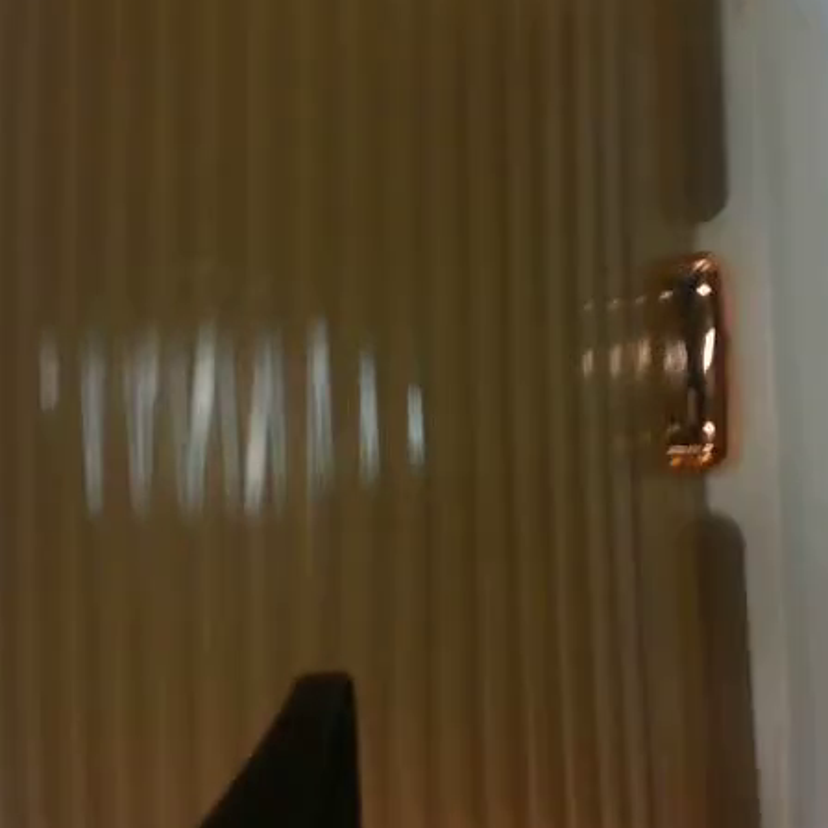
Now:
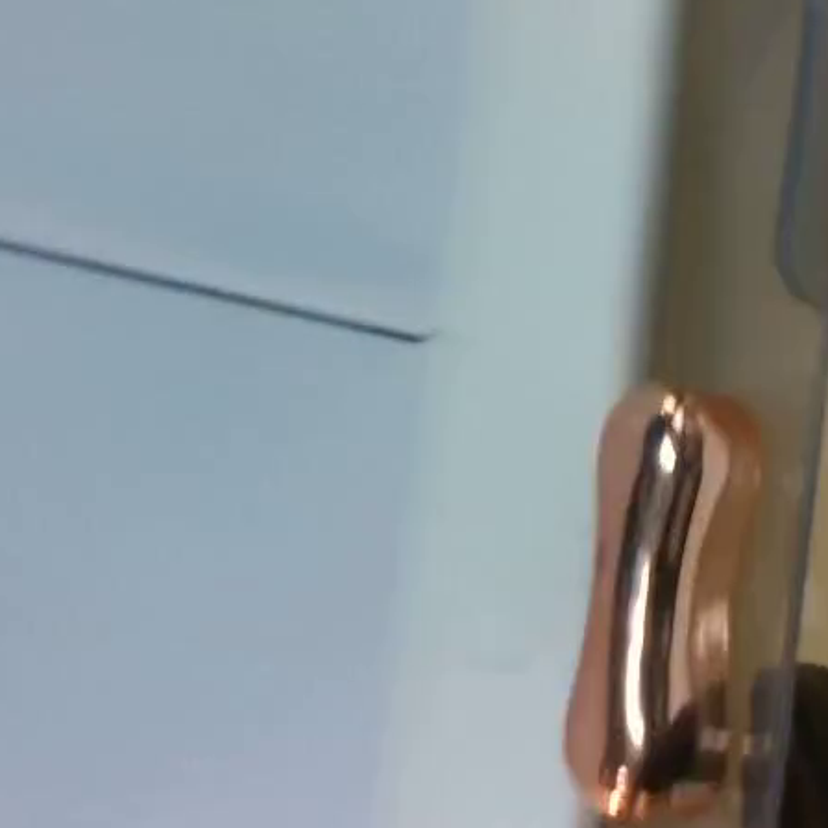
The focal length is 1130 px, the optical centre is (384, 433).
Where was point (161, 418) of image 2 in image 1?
out of view
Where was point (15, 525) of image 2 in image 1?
out of view
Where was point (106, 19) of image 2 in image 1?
out of view
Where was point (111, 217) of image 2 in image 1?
out of view
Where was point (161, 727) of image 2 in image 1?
out of view
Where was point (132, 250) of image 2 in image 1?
out of view
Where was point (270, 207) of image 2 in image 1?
out of view
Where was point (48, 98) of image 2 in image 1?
out of view
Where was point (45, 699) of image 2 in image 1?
out of view
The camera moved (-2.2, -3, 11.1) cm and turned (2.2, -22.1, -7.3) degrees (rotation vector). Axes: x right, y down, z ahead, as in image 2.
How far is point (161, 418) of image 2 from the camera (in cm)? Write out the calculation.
Same point in image 1: out of view, so can't triangulate
Depth by eye ≈ 36.6 cm
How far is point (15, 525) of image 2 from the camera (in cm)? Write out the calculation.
Same point in image 1: out of view, so can't triangulate
Depth by eye ≈ 35.3 cm
